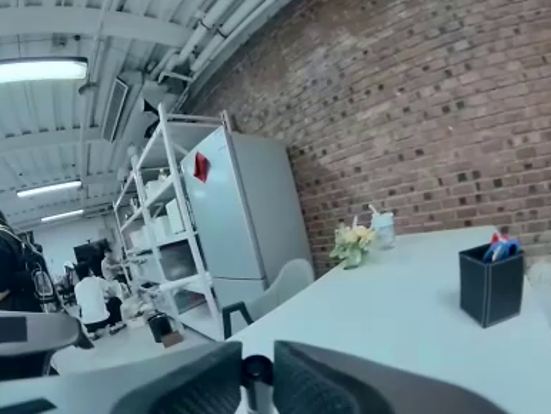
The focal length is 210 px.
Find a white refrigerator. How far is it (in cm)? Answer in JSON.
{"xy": [247, 213], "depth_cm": 112.8}
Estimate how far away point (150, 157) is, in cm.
196.5
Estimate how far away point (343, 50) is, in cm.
106.3
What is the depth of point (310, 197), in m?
1.503
